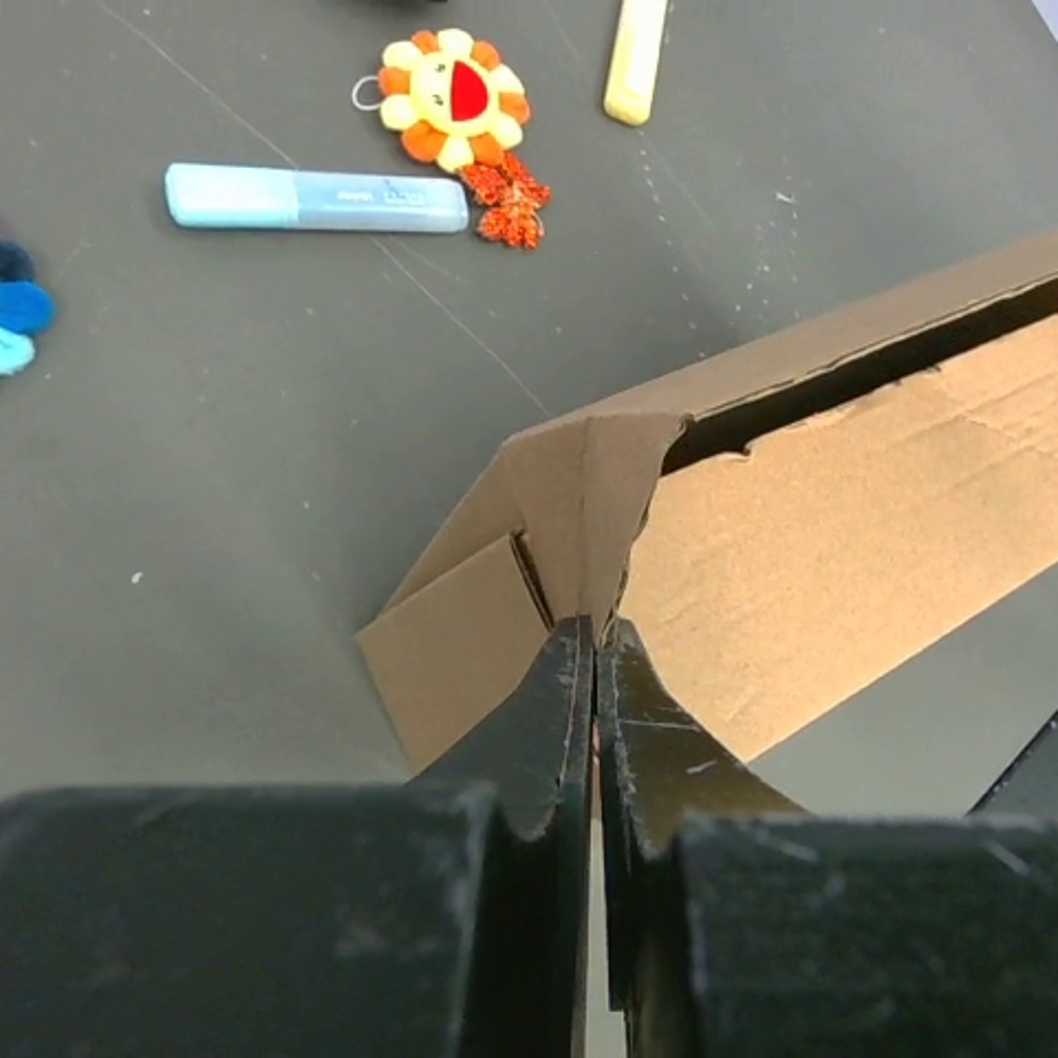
Starting at the middle of the photo, does the path to the blue marker at column 210, row 197 head towards or away from the left border? towards
Counting the blue marker at column 210, row 197 and the yellow marker at column 646, row 45, how many lie further right in the image than the yellow marker at column 646, row 45: none or one? none
Which side should I shove the cardboard at column 851, row 479 from, right or left, so it slides out of the frame across the more distant side edge? right
Stitching this image onto the right end of a panorama, would the cardboard at column 851, row 479 sit nearer the stitch line than the far edge? no
